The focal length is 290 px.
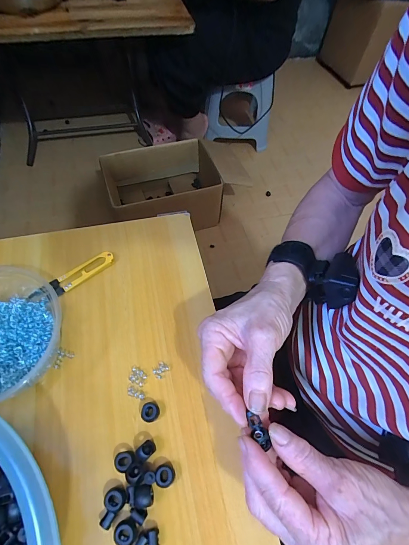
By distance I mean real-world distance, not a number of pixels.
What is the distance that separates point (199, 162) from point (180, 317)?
2.978 ft

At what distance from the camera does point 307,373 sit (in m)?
0.328

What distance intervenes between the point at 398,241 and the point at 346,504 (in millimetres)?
176

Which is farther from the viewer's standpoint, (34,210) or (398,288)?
(34,210)

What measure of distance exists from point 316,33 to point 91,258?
2153mm

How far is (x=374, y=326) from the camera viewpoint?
0.804ft

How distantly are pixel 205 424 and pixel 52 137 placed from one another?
1.466 metres

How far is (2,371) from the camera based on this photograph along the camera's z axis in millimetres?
268

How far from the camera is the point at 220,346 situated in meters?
0.238

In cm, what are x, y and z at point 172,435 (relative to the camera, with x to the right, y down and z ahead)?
(-3.1, 15.5, 26.6)

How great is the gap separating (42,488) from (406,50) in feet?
1.175

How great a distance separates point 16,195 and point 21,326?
98.3 centimetres

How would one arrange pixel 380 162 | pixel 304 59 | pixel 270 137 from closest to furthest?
pixel 380 162 < pixel 270 137 < pixel 304 59

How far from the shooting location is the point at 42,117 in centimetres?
141.6

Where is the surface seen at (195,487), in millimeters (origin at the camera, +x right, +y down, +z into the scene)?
(-8, 189, 243)

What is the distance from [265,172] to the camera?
1301 millimetres

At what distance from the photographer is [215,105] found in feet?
3.899

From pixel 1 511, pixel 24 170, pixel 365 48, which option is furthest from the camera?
pixel 365 48

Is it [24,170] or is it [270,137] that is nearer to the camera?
[24,170]

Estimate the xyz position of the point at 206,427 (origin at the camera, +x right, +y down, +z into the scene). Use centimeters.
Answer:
(0.2, 15.0, 27.1)

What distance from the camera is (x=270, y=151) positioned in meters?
1.377

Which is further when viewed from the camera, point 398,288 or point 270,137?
point 270,137

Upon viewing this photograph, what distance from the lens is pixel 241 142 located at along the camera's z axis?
1.321 m
